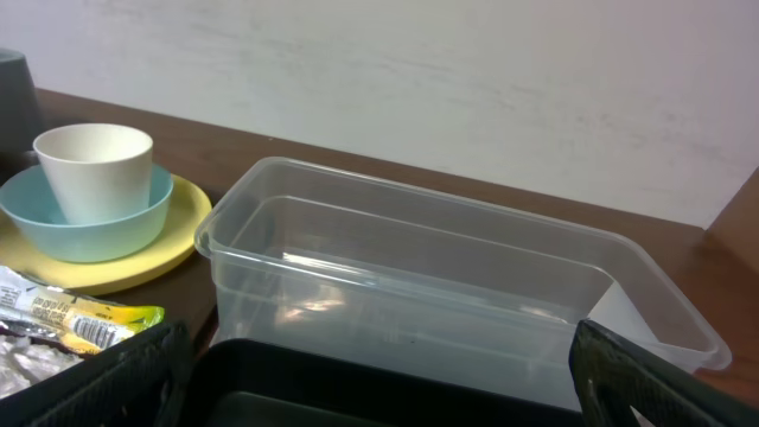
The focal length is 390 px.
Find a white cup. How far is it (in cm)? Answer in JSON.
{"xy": [109, 171], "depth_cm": 28.4}
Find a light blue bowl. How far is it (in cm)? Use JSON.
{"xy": [96, 242], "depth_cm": 29.2}
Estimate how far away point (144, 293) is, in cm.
29.6
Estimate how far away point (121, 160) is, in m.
0.285
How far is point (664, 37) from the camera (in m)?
0.489
